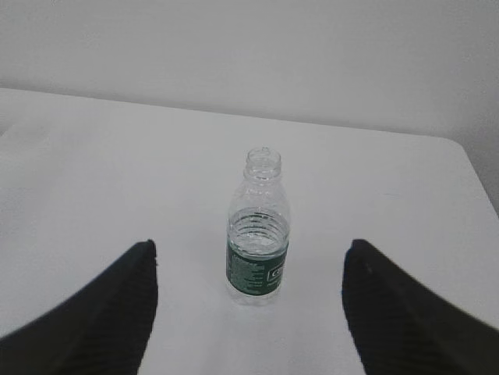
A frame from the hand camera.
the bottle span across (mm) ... 58
